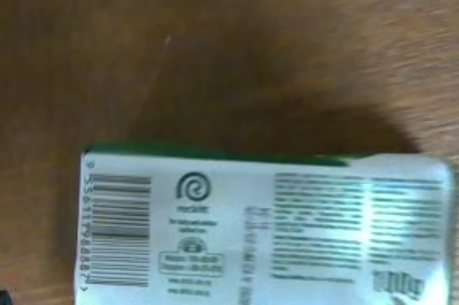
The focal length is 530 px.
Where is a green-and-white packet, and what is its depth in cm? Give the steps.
Pixel: (267, 267)
Opposite edges: (76, 259), (449, 278)
Size in the image = √((449 - 76)² + (278 - 259)²) = 373 px
Actual size ≈ 8.4 cm
Depth = focal length × actual size / size in the image = 530 × 8.4 / 373 = 11.9 cm
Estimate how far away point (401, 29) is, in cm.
14.3
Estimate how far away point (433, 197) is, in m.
0.115
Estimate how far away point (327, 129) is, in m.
0.145
